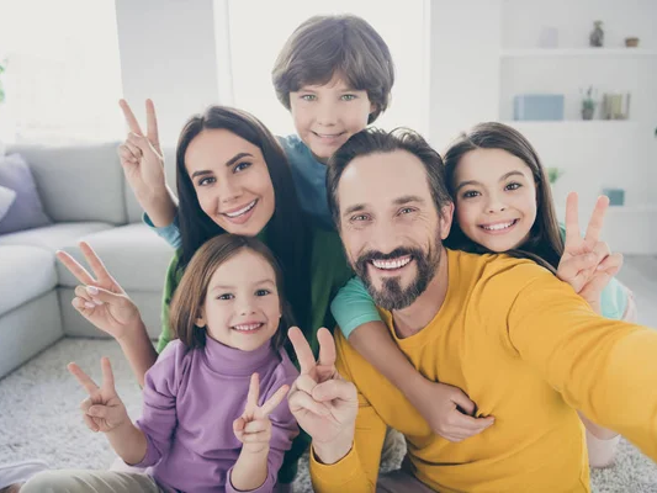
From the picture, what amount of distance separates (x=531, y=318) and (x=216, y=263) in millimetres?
644

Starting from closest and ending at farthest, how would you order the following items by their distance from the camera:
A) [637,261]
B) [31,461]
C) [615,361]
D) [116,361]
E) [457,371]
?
[615,361]
[457,371]
[31,461]
[116,361]
[637,261]

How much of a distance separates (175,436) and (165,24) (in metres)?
4.04

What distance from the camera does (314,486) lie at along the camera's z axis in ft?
3.18

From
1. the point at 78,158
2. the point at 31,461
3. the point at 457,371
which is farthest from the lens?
the point at 78,158

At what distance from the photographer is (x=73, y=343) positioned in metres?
2.61

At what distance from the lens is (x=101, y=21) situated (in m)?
4.47

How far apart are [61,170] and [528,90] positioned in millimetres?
3636

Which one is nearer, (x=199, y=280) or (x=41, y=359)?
(x=199, y=280)

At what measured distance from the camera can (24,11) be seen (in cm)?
456

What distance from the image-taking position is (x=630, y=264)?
3.94m

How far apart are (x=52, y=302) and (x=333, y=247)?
1891 mm

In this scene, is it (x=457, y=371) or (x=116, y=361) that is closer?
(x=457, y=371)

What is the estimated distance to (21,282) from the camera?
7.44ft

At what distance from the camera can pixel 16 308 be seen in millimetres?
2304

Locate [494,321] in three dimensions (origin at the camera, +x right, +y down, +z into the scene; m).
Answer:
(0.30, 0.13, 0.89)

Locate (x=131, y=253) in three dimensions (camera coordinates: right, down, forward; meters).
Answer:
(-0.97, 0.03, 2.50)

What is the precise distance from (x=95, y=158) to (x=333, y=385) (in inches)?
112

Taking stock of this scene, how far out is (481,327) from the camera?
36.5 inches

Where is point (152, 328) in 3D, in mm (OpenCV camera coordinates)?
(-896, 417, 2577)

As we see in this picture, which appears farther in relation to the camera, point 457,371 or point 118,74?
point 118,74

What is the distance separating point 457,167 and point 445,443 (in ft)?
1.92

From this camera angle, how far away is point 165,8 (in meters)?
4.25
